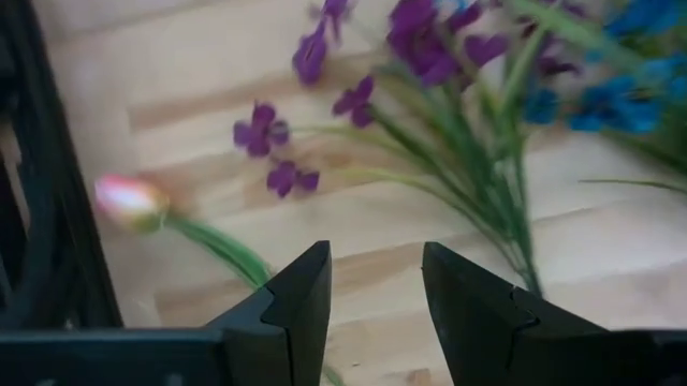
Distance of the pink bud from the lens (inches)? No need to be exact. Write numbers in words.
nine inches

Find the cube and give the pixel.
not in the image

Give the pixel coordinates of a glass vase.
no glass vase visible

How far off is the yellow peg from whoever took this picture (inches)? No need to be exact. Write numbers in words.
can't see any yellow peg

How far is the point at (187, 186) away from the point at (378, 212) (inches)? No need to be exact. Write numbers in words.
six inches

